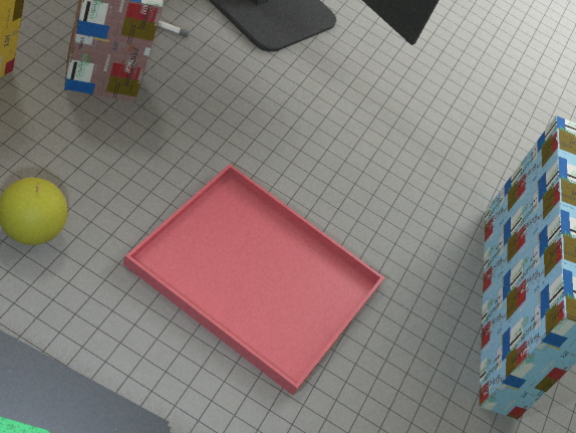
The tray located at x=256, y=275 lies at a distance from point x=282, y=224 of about 0.09 meters.
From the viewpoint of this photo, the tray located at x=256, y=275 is 1.16 meters away.
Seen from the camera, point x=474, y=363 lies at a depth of 1.19 meters.
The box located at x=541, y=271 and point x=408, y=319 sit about 0.18 meters from each other.
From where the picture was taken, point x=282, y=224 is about 1.23 meters away.
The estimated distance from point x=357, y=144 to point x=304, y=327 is 0.33 meters.
